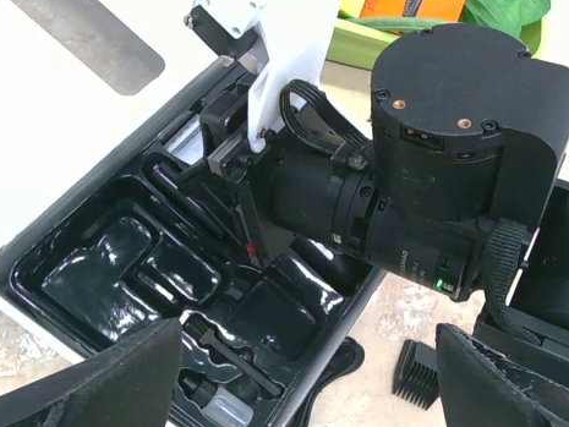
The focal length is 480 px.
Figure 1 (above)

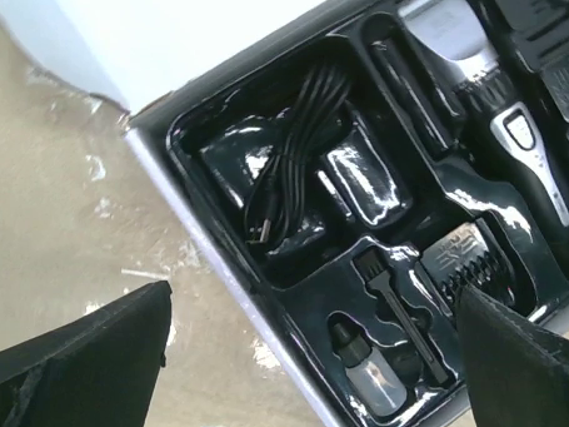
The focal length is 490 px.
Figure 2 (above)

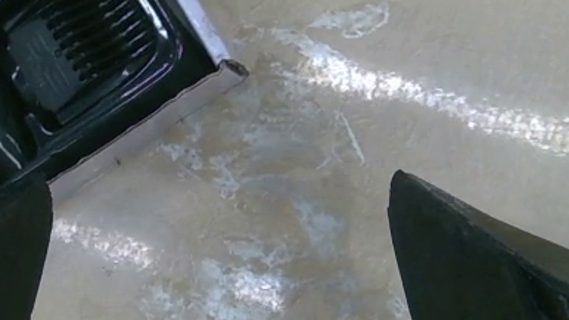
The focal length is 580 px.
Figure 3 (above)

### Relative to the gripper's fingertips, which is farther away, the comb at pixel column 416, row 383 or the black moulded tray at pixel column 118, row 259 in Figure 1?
The comb

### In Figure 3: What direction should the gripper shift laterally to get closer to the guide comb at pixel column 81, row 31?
Left

